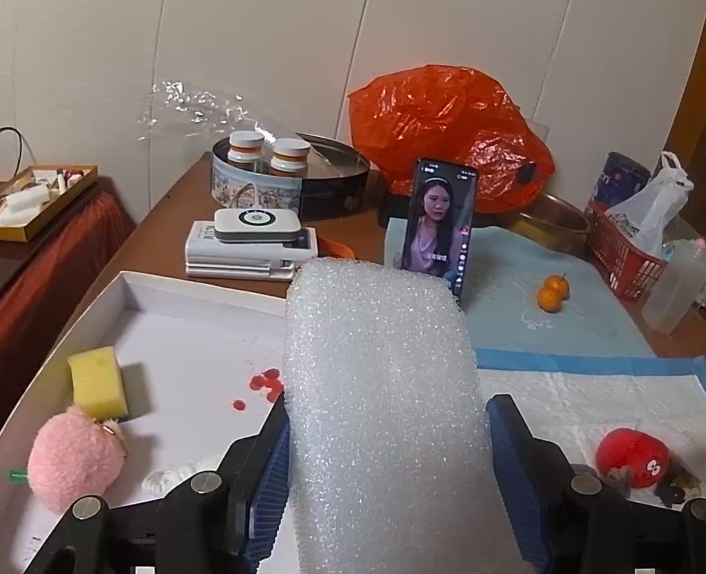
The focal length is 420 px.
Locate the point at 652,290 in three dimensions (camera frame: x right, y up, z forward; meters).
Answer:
(0.460, -0.001, 0.532)

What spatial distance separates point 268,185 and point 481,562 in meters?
0.536

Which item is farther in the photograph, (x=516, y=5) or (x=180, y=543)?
(x=516, y=5)

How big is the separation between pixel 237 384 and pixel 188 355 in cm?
5.7

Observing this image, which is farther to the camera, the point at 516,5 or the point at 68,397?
the point at 516,5

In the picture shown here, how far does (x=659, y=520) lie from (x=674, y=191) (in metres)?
0.730

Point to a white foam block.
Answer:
(379, 349)

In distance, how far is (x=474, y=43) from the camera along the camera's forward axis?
0.699m

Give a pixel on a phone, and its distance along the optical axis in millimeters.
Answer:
[440, 226], 448 millimeters

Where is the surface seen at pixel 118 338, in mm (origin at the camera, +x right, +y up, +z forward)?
(-220, -46, 349)

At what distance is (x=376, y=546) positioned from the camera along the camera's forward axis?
0.311ft

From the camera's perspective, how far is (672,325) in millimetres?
514

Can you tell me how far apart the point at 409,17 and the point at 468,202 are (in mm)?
472

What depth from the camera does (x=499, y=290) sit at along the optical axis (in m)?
0.547

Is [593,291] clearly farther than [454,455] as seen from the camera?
Yes

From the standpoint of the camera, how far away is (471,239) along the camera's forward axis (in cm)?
62.3

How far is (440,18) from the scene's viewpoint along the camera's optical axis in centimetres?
67.2

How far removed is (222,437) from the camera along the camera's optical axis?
29.1 centimetres

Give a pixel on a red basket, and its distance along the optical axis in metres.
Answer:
[625, 261], 0.573 metres

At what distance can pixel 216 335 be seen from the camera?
0.379 meters

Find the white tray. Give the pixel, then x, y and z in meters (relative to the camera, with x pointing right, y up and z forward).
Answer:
(180, 302), at (-0.166, -0.013, 0.381)

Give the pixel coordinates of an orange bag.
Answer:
(447, 131)

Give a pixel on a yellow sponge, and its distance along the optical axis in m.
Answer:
(98, 380), 0.271 m
